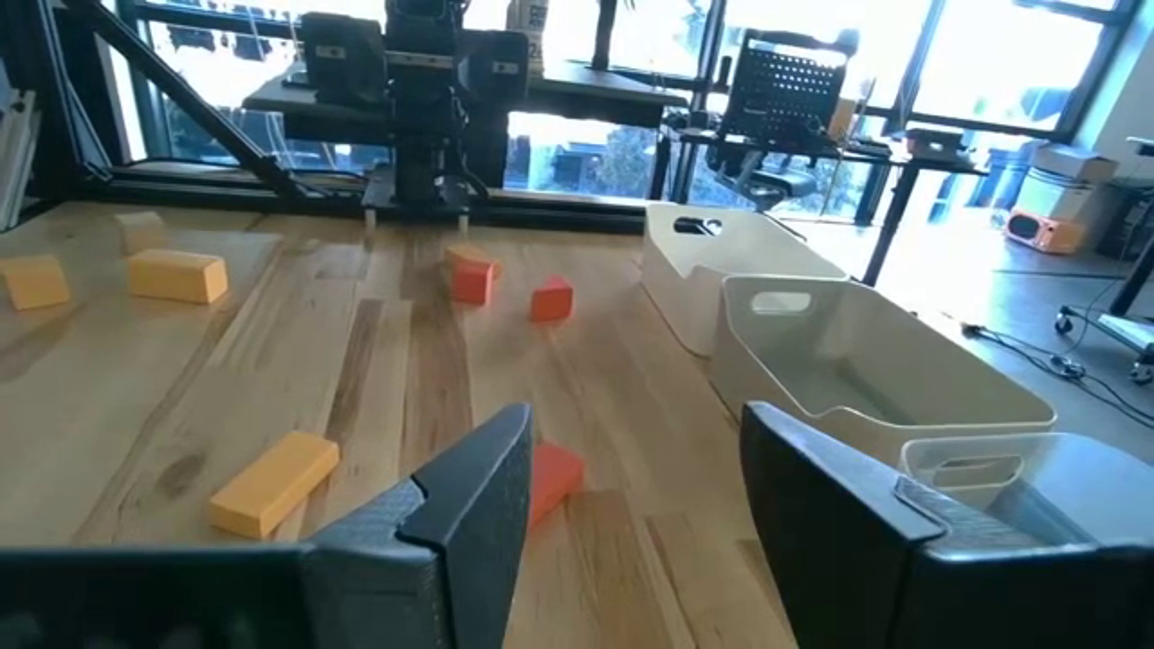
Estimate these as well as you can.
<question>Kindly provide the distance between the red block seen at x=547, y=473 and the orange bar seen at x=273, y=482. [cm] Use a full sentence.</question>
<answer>The Euclidean distance from the red block seen at x=547, y=473 to the orange bar seen at x=273, y=482 measures 13.9 cm.</answer>
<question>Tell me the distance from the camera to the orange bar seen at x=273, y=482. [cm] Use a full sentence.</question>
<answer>The estimated depth of the orange bar seen at x=273, y=482 from the camera is 28.9 cm.</answer>
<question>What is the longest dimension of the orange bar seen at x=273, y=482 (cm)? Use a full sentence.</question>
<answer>Measured end to end, the orange bar seen at x=273, y=482 is approximately 6.4 cm.</answer>
